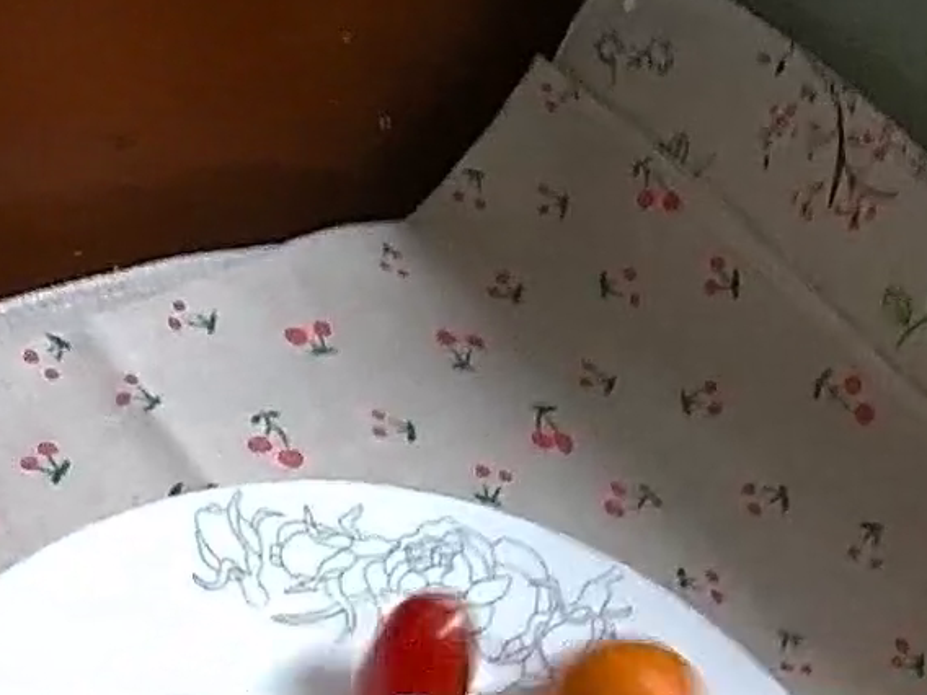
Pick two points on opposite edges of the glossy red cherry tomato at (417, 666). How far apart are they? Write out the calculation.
Real size ≈ 2.1 cm
Edge pixels: (363, 666), (474, 666)
Size in the image = 474 − 363 = 111 px
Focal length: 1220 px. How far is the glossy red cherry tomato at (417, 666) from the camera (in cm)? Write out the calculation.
Distance = focal length × real size / size in the image = 1220 × 2.1 / 111 = 23.1 cm
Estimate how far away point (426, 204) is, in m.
0.361
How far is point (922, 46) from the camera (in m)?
0.275
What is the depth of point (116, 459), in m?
0.279
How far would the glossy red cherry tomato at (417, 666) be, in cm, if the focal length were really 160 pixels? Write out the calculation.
Distance = focal length × real size / size in the image = 160 × 2.1 / 111 = 3.0 cm
